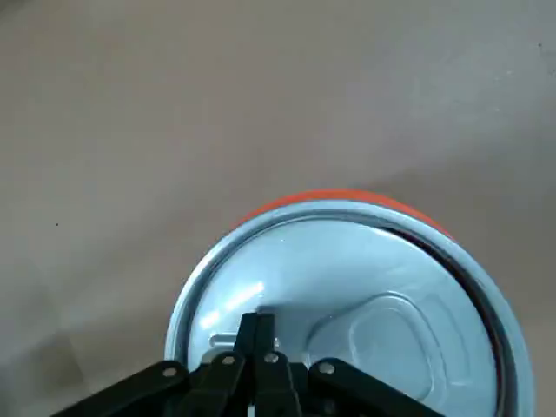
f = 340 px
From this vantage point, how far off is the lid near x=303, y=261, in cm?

15.3

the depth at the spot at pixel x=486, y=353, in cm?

13.8

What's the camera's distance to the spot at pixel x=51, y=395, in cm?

42.5

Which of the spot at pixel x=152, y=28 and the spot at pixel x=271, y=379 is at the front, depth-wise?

spot at pixel x=271, y=379

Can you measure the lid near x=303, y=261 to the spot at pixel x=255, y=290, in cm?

2.7

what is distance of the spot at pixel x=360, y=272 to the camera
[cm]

14.9

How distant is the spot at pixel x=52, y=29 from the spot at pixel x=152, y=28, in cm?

13.7

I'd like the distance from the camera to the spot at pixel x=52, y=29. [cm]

41.9

